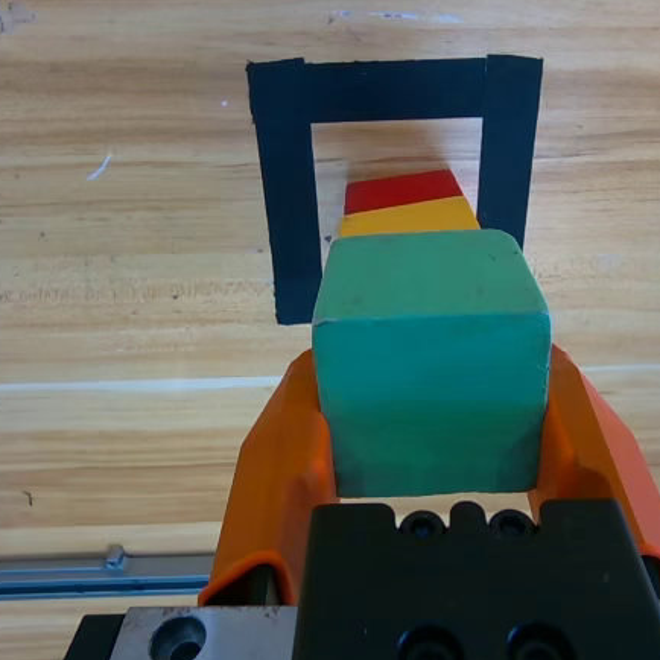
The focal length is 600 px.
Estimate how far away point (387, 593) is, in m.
0.069
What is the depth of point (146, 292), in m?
0.246
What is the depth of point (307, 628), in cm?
6.5
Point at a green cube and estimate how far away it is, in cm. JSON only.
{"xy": [432, 361], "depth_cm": 10.8}
